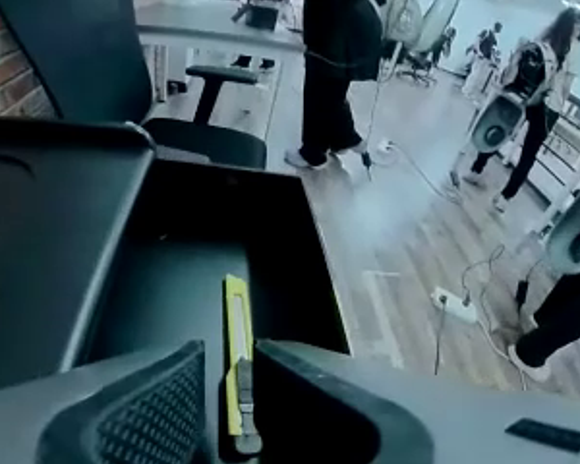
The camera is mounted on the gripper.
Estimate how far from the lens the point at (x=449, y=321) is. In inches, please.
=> 50.4 in
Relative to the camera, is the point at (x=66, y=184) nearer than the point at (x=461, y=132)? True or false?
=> true
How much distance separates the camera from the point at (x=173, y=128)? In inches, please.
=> 37.1 in
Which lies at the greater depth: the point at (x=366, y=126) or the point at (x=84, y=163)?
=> the point at (x=366, y=126)
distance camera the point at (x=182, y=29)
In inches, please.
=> 34.5 in
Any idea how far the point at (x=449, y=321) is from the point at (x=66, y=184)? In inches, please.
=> 58.9 in
